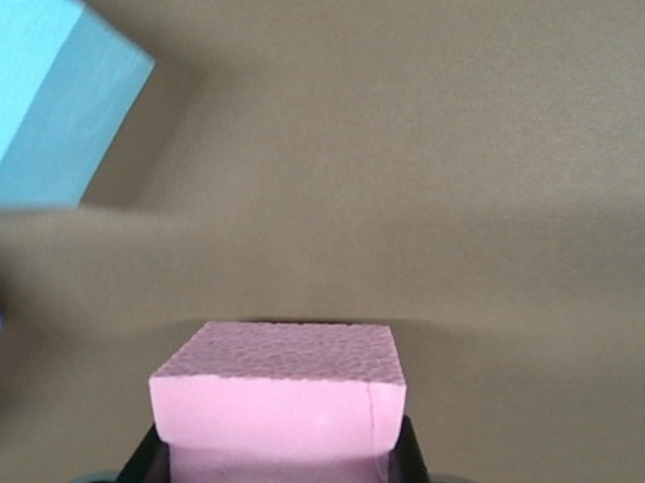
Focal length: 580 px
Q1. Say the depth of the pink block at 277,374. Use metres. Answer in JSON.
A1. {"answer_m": 0.14}

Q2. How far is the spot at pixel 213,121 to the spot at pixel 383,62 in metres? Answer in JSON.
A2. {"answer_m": 0.06}

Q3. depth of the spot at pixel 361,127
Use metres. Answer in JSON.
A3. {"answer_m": 0.20}

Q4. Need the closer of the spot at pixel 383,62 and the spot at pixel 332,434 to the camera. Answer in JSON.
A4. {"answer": "spot at pixel 332,434"}

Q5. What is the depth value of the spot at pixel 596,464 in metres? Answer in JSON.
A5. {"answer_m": 0.21}

